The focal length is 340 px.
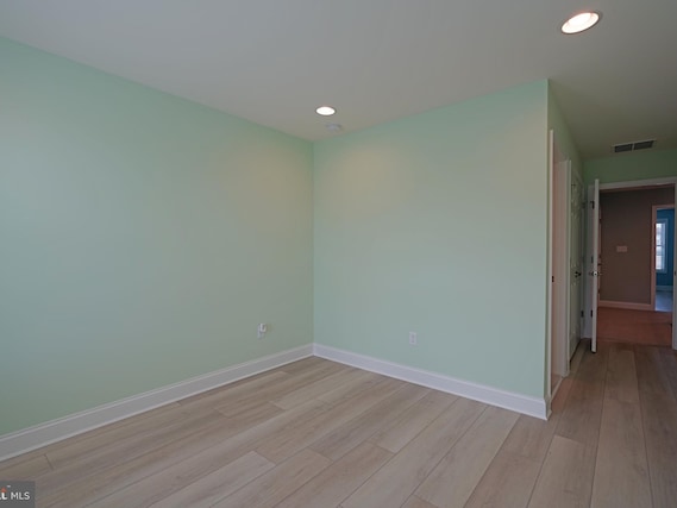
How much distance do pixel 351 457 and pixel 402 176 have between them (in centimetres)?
234

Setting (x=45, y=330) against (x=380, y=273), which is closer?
(x=45, y=330)

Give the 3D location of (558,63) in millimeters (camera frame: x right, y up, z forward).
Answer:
(1413, 1224, 2206)

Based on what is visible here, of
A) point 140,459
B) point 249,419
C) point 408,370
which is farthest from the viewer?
point 408,370

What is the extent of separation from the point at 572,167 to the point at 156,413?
4.44 m

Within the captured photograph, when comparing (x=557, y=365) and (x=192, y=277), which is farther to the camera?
(x=557, y=365)

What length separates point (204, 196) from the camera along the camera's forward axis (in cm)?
288

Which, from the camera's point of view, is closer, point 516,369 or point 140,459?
point 140,459

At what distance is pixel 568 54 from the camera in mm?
2092

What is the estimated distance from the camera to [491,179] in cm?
270

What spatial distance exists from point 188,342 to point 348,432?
4.89 ft

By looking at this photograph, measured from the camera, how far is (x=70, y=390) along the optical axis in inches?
86.4

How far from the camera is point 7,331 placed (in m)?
1.97

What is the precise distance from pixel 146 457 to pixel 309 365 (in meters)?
1.79

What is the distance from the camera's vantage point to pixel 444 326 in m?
2.97

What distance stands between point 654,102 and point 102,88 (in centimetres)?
424

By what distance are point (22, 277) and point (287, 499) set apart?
1991mm

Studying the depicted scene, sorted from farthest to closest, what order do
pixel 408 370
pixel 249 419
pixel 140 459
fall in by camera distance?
pixel 408 370 > pixel 249 419 > pixel 140 459

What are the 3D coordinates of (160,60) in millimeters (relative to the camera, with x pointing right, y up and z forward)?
(-1152, 1249, 2166)

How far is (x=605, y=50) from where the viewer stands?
6.73 ft

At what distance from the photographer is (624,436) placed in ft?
7.41

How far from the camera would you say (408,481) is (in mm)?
1815

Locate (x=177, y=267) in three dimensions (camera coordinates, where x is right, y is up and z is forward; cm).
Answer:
(-130, -11, 273)
